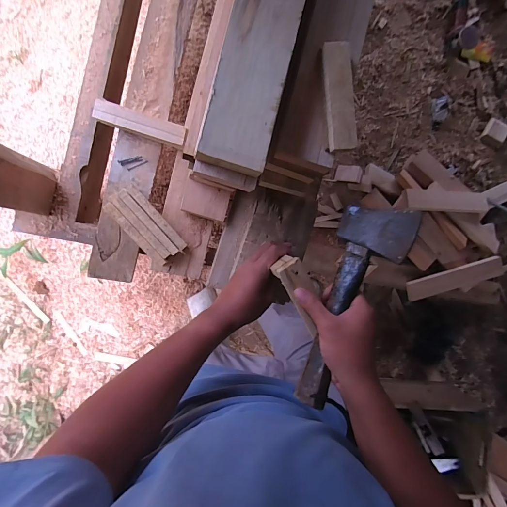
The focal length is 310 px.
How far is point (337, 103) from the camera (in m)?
0.396
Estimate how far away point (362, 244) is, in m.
0.414
